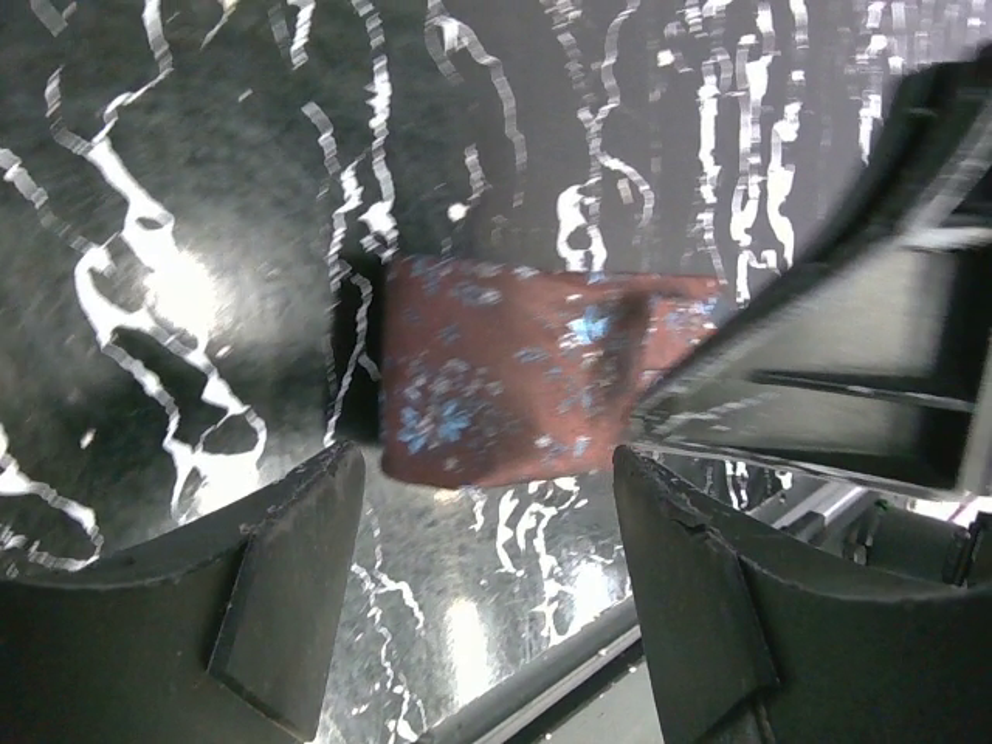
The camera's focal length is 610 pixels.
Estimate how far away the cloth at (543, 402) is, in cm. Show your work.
Actual span ≈ 5.8 cm
Edge pixels: (538, 479), (553, 273)
Span in the image = sqrt((553 - 538)^2 + (479 - 273)^2) = 207 px
Depth = focal length * actual span / span in the image = 610 * 5.8 / 207 = 17.1 cm
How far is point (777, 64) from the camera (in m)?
0.328
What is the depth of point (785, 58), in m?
0.333
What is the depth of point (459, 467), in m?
0.166
